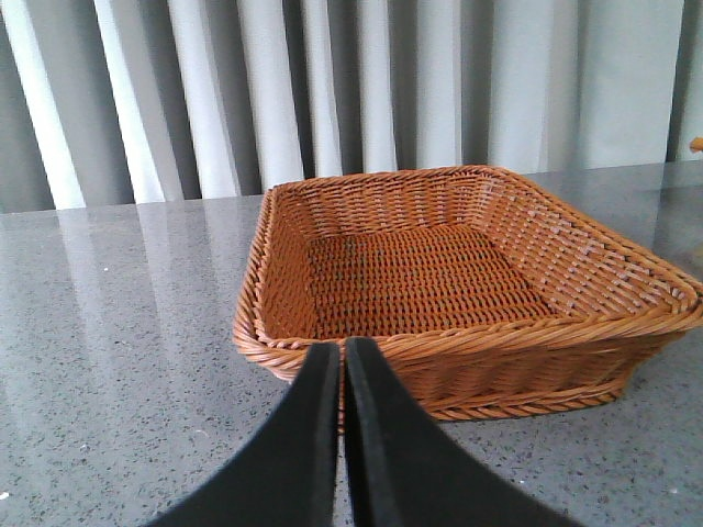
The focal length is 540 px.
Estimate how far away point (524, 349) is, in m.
0.241
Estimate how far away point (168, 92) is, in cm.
72.6
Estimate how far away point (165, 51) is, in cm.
70.8
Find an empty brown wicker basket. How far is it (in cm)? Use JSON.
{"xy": [461, 331], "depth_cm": 24.4}
